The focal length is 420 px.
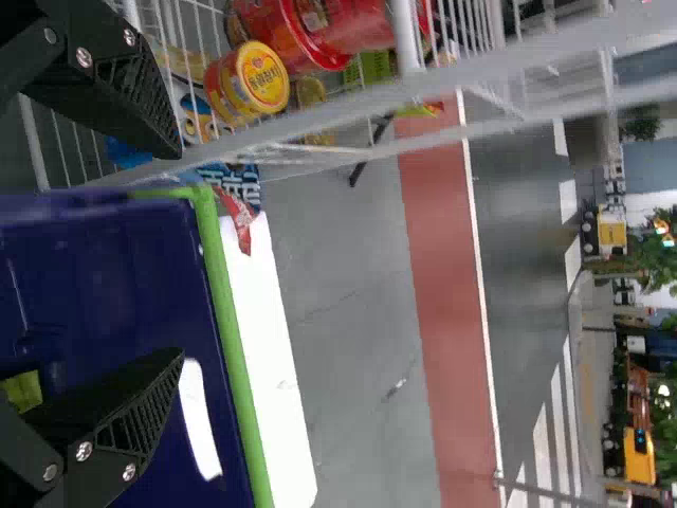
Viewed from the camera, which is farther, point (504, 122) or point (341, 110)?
point (504, 122)

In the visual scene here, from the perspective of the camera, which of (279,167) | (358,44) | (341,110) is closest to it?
(341,110)

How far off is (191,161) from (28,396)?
305 mm

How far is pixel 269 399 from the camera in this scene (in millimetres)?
762

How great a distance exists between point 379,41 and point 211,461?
1.382 feet

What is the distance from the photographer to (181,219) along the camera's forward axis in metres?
0.290

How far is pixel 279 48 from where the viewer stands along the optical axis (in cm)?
45.2

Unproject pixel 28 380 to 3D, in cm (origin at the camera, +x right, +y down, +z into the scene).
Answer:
(-32.9, 13.5, 43.2)

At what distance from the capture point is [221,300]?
292 mm

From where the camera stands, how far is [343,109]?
28.6 centimetres

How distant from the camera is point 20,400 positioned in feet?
1.380

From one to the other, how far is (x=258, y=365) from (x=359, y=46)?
0.542 meters

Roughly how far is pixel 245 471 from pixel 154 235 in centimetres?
18.7

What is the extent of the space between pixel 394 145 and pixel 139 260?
33.8cm

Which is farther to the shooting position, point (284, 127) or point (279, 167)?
point (279, 167)

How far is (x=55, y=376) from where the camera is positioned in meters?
0.434

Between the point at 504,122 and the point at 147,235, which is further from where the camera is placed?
the point at 504,122

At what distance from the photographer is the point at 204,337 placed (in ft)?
0.983

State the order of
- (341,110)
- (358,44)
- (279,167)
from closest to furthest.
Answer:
(341,110), (358,44), (279,167)

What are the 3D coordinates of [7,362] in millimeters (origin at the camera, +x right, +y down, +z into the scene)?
(-352, 117, 434)

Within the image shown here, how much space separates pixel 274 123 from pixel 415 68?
0.117 metres

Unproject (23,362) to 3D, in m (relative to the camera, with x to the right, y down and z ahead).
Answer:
(-0.342, 0.119, 0.443)

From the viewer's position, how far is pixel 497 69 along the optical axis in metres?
0.228
